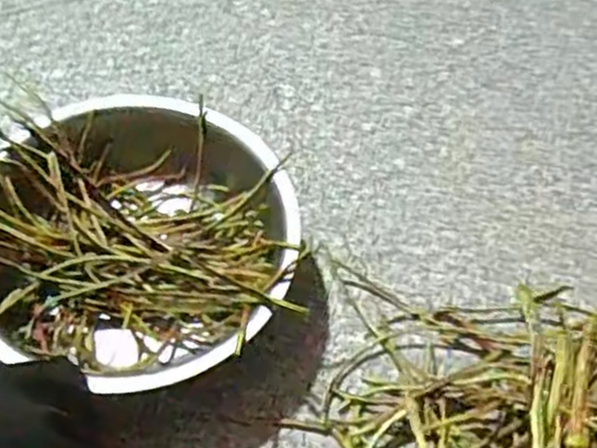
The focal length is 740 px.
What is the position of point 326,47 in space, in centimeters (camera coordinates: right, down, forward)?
(3.9, -24.9, 105.0)

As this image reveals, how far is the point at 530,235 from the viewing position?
35.35 inches

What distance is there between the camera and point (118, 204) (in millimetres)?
867

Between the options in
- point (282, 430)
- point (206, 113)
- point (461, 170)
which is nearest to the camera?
point (282, 430)

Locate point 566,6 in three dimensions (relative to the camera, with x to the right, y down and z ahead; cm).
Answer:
(40.0, -32.6, 113.1)

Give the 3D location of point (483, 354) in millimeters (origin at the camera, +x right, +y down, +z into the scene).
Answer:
(196, 138, 800)

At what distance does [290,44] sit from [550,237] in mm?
438

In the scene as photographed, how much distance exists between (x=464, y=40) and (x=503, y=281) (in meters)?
0.392

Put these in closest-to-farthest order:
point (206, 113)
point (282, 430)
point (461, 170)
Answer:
point (282, 430), point (206, 113), point (461, 170)

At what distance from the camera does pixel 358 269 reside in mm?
856

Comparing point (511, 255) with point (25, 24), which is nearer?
point (511, 255)

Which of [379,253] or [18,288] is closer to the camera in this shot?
[18,288]

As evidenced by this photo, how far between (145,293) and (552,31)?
709 mm

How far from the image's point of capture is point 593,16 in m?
1.119

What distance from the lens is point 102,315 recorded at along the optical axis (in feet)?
2.602

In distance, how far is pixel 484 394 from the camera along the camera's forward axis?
74.2 centimetres

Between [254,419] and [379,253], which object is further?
[379,253]

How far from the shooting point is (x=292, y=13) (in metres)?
1.083

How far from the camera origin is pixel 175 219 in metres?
0.841

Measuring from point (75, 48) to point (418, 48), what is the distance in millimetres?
481

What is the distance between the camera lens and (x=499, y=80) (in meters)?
1.034

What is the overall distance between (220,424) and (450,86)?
55.2cm

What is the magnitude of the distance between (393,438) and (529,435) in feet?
0.417
